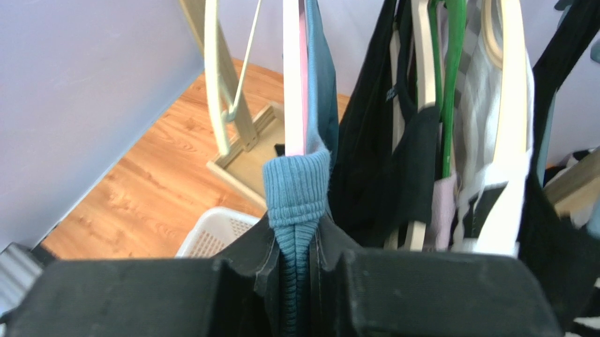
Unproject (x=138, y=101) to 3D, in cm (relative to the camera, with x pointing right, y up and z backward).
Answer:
(-43.7, 18.3, -83.6)

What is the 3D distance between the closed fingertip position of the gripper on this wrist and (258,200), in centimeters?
49.3

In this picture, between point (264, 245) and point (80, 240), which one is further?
point (80, 240)

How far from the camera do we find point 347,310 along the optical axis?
3.1 cm

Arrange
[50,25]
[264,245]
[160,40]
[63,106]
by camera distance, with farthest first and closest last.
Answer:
1. [160,40]
2. [63,106]
3. [50,25]
4. [264,245]

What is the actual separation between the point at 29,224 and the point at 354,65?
0.86 metres

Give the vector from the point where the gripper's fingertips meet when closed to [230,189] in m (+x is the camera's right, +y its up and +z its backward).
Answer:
(-0.155, -0.035, -0.566)

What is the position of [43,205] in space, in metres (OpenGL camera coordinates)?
(-0.609, -0.092, -0.721)

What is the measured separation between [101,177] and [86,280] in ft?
2.92

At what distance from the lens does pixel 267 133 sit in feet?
2.56

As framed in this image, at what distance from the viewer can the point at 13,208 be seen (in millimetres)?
673

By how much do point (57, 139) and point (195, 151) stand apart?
0.31 m

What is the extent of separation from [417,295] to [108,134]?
0.92m

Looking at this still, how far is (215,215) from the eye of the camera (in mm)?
577

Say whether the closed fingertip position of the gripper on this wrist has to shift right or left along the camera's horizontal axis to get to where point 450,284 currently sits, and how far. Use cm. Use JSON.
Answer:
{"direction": "right", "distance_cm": 1.7}

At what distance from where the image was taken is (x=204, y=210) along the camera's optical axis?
0.69 m

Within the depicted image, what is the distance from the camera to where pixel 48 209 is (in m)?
0.73

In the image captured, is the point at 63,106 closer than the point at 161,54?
Yes

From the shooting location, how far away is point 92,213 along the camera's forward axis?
2.376ft

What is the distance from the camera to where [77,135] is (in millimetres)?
728

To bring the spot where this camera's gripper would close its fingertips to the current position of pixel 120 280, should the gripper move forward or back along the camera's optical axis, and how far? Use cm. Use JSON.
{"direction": "back", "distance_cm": 11.7}

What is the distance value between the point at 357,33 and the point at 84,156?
72.6cm

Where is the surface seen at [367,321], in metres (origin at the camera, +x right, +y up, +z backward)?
(0.007, -0.015, -0.030)

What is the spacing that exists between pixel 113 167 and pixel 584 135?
1.05 meters

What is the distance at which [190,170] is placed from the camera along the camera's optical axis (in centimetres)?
75.6

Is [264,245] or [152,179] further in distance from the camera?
[152,179]

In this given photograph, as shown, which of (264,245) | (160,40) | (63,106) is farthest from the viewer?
(160,40)
